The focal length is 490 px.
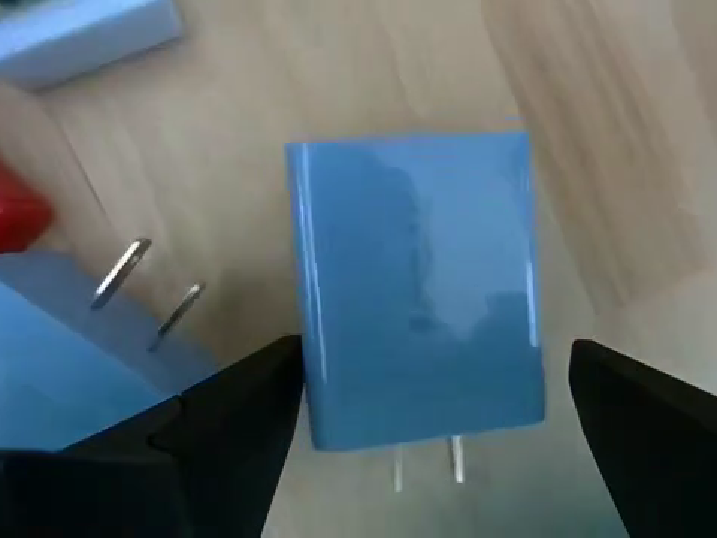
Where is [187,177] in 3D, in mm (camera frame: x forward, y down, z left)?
(108, -20, 37)

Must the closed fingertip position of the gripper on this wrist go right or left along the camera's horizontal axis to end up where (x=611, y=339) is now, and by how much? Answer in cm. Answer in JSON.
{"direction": "right", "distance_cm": 4.7}

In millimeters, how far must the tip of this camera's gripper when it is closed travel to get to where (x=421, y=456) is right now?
27

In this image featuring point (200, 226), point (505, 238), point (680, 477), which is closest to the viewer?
point (680, 477)

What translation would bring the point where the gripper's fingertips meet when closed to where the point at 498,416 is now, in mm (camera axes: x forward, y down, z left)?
(-20, 7, -9)

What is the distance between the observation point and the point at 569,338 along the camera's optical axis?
118mm

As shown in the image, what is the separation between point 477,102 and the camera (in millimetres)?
112

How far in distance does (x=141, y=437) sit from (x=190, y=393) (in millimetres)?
14

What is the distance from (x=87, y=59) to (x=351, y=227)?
0.218 ft

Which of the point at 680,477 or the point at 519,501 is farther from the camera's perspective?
the point at 519,501

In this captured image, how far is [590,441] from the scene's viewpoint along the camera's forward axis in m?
0.093

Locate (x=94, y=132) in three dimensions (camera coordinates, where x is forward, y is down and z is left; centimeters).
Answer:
(10.6, -2.9, 5.6)

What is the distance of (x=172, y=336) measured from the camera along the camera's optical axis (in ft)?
0.345

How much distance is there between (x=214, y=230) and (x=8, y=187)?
39 millimetres

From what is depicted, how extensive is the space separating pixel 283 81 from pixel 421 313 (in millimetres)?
61

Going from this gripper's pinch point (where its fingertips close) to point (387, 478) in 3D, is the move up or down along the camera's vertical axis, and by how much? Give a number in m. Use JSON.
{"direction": "down", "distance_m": 0.030}

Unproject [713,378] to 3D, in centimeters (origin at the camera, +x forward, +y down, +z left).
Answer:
(12.2, 3.0, -9.5)

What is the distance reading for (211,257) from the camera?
109 mm

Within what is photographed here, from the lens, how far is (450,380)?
87 mm

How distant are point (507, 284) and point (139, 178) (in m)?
0.080

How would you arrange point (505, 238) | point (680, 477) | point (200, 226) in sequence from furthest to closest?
1. point (200, 226)
2. point (505, 238)
3. point (680, 477)

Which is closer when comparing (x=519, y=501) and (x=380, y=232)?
(x=380, y=232)

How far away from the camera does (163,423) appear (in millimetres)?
67

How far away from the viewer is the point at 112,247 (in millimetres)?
107

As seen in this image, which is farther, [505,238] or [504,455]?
[504,455]

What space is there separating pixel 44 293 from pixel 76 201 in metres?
0.028

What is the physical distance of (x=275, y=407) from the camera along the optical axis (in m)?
0.089
